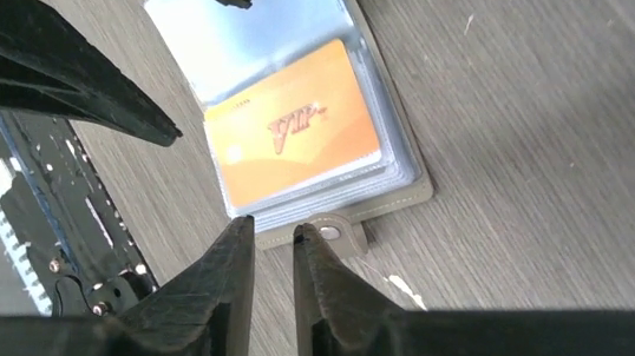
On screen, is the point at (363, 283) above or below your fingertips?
below

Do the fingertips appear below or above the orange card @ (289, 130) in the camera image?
below

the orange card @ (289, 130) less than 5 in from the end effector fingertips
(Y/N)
Y

